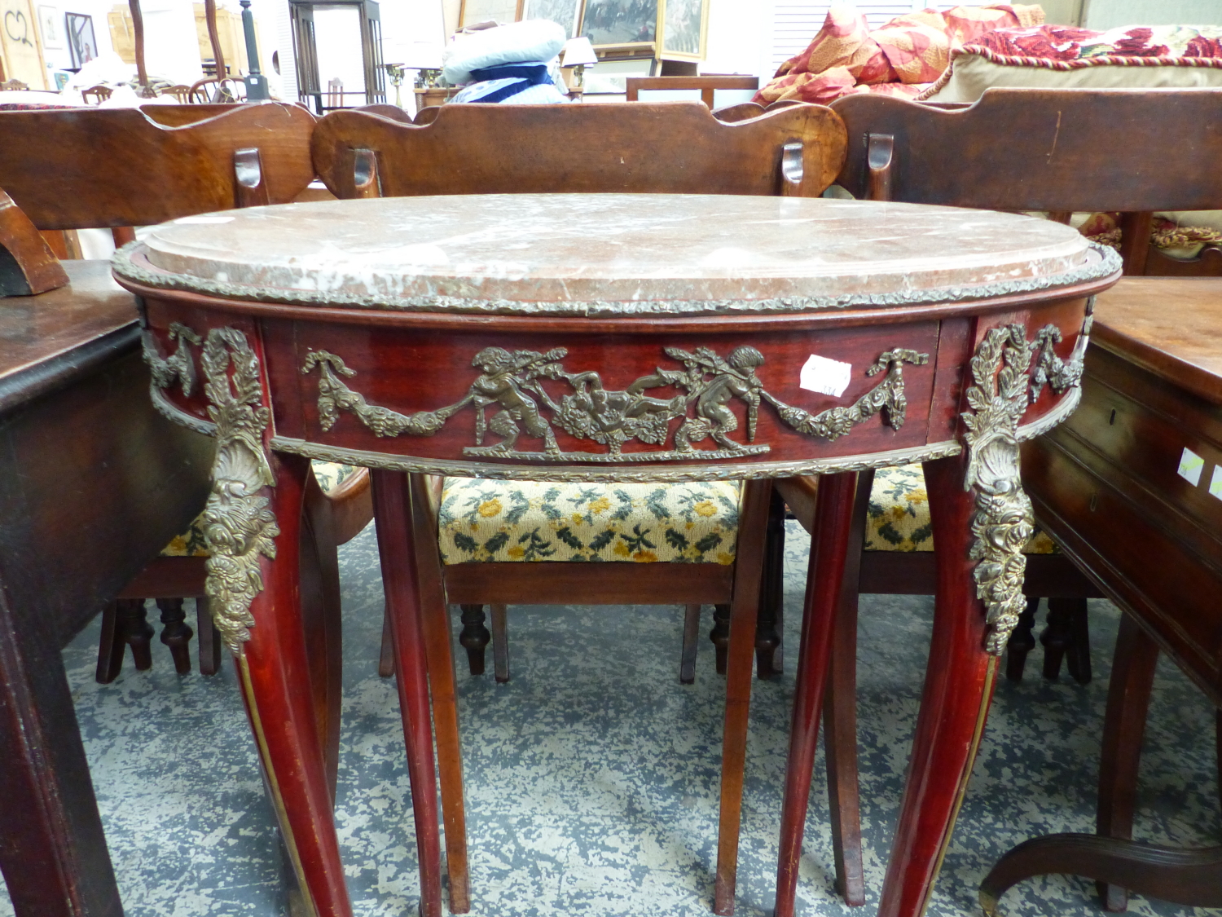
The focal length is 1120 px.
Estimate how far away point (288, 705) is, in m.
0.780
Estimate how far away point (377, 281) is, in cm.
61.0
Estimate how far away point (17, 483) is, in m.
0.725
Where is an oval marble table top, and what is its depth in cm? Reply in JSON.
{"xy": [613, 253], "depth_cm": 64.8}
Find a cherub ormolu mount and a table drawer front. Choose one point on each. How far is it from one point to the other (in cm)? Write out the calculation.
Cherub ormolu mount: at (615, 405), depth: about 63.5 cm
Table drawer front: at (601, 395), depth: about 63.0 cm
Gap in the image plane: about 0.9 cm
Depth gap = 63.5 - 63.0 = 0.5 cm
Total distance = sqrt(gap in the image plane^2 + depth gap^2) = sqrt(0.9^2 + 0.5^2) = 1.0 cm
